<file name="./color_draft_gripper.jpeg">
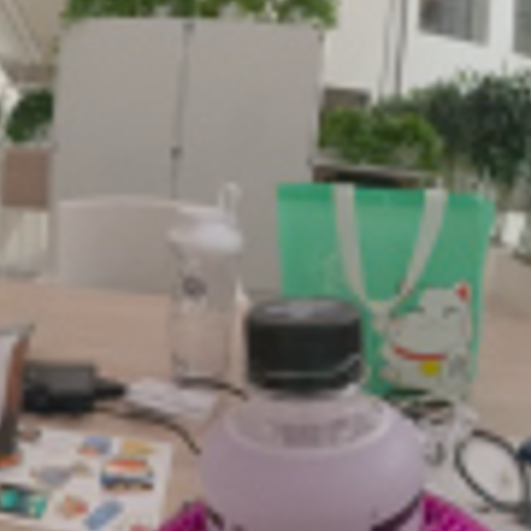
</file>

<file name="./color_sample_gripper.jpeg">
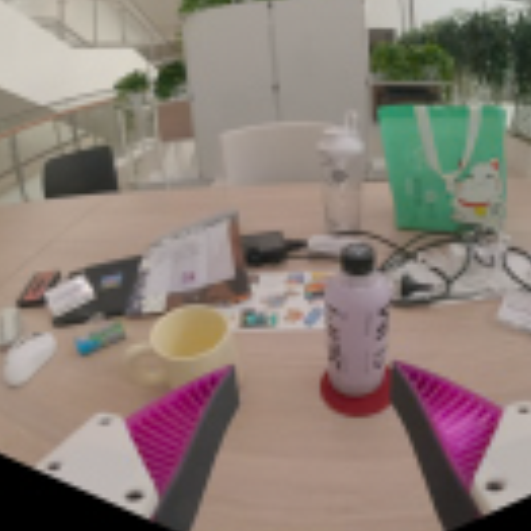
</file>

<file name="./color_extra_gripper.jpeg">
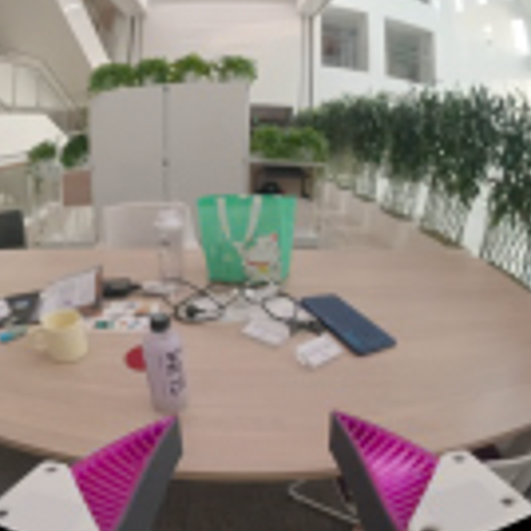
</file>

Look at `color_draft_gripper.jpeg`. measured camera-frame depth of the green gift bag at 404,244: 23 inches
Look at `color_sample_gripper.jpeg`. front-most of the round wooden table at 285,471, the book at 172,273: the round wooden table
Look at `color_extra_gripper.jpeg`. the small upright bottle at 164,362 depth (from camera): 20 inches
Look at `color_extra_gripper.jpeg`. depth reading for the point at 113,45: 230 inches
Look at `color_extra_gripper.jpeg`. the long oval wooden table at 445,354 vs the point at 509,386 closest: the point at 509,386
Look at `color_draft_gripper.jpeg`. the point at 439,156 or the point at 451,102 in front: the point at 439,156
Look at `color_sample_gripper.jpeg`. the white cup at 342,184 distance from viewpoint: 26 inches
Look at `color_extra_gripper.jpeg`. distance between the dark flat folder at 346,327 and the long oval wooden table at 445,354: 10 inches
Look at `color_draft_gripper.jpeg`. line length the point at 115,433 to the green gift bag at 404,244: 15 inches
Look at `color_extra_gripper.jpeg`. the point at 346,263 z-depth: 51 inches
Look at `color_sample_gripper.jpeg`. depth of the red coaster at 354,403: 14 inches
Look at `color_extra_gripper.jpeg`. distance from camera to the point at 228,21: 248 inches
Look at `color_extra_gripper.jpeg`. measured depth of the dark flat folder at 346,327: 33 inches
